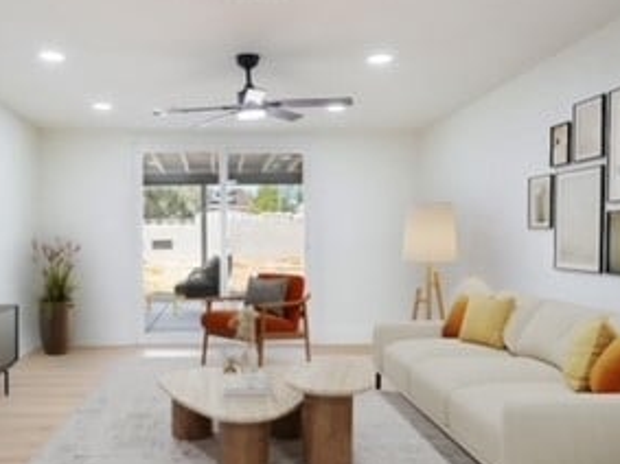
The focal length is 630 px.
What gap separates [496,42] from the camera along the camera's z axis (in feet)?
14.5

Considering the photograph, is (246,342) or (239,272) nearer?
(246,342)

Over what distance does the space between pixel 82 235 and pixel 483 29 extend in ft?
16.2

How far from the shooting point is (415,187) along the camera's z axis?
7.78m

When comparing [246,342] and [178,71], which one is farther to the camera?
[178,71]

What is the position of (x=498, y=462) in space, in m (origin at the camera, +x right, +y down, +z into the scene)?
(0.80, 1.01, 2.88)

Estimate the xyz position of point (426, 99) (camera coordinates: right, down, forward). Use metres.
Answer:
(1.03, -1.22, 6.12)

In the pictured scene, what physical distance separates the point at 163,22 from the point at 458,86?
9.44 ft

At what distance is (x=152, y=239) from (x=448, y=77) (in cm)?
383

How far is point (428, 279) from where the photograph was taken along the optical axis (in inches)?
252

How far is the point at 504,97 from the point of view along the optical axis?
5629mm

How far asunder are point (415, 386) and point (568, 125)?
6.81 ft

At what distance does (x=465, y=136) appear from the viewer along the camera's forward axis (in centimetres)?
652

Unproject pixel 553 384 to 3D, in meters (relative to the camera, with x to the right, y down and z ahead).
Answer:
(1.27, 0.82, 3.60)

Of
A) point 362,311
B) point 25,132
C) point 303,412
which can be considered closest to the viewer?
point 303,412

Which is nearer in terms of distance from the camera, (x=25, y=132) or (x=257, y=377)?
(x=257, y=377)

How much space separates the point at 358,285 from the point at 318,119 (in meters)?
2.06

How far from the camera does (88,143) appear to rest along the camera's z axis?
7.13 metres

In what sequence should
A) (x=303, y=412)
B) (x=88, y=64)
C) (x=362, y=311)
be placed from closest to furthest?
(x=303, y=412), (x=88, y=64), (x=362, y=311)

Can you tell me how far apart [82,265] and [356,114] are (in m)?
3.52

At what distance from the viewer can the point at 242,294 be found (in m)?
7.35

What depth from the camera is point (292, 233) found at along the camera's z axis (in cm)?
761

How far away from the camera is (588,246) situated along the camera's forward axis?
14.4ft
